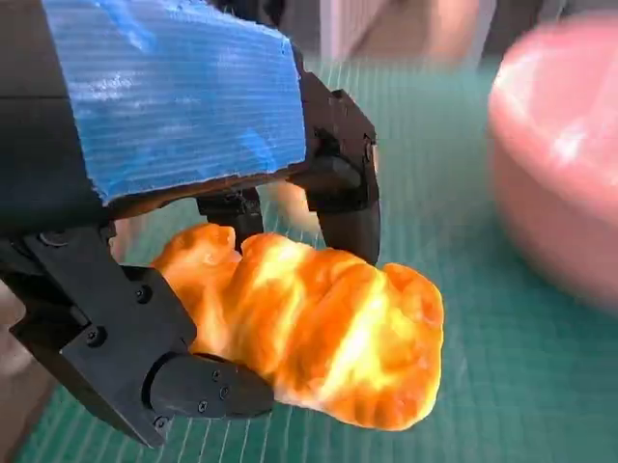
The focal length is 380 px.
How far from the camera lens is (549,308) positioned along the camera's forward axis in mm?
217

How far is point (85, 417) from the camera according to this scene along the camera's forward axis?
7.43 inches

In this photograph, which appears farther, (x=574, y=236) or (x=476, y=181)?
(x=476, y=181)

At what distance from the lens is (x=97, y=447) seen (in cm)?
17.9

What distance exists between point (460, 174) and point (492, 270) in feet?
0.300

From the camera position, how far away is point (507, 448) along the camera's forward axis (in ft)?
0.568

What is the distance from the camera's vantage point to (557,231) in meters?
0.167

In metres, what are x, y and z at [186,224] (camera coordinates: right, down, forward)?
(-0.087, -0.007, 0.272)

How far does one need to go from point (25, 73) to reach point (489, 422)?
21.2 centimetres

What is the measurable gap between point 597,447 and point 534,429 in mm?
26

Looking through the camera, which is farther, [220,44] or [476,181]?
[476,181]

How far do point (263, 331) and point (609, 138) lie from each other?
11.97 inches

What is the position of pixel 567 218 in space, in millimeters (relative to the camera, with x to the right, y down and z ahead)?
(109, -6, 157)

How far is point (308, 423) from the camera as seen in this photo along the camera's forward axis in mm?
183

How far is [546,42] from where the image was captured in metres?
0.240

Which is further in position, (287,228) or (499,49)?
(499,49)

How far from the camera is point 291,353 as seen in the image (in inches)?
4.25
